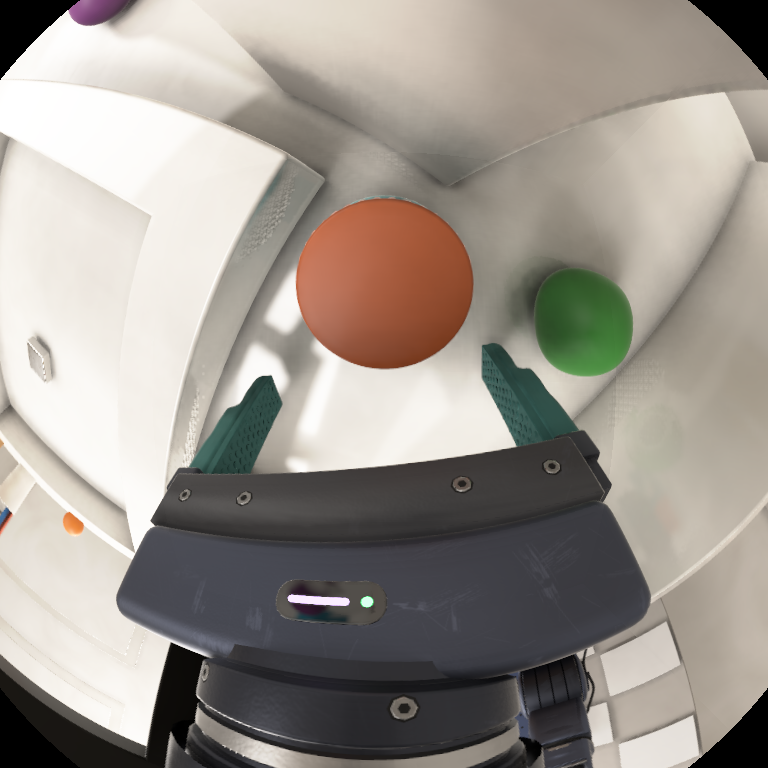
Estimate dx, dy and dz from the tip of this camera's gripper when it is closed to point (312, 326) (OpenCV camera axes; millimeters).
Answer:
(-14, -10, -80)

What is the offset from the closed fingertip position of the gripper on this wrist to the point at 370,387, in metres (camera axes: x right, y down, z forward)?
(-0.004, 0.006, 0.023)

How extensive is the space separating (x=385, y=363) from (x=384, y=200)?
0.041m

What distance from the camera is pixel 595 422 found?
6.62 inches

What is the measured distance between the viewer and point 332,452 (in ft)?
0.668

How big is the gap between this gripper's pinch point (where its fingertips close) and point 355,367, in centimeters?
2.1

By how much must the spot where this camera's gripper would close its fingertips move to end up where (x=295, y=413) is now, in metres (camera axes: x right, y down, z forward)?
(-0.053, 0.024, 0.034)

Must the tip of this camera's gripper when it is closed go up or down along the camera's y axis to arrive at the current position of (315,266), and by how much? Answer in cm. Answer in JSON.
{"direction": "up", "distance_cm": 2.3}

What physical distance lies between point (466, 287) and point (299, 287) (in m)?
0.040

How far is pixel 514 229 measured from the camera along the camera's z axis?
4.98 inches

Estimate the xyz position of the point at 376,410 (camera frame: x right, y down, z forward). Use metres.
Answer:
(-0.005, 0.017, 0.184)

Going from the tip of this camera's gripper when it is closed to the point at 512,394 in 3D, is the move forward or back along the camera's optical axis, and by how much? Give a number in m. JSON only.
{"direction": "back", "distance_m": 0.047}

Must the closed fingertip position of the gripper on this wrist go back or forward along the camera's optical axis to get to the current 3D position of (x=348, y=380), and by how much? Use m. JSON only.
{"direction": "forward", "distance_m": 0.021}

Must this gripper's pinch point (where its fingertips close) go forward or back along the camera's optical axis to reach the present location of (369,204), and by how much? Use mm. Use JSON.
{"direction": "back", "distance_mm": 95}

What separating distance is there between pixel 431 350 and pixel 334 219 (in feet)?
0.133

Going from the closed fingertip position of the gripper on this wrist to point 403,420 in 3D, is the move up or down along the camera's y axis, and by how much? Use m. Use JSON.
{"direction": "down", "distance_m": 0.028}

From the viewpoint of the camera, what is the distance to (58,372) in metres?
0.155

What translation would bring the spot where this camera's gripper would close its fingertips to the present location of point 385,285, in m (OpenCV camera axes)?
(0.005, -0.019, -0.086)

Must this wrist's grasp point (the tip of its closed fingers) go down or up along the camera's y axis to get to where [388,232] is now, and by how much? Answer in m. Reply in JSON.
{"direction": "up", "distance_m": 0.030}

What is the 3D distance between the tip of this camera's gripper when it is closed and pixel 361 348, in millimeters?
77
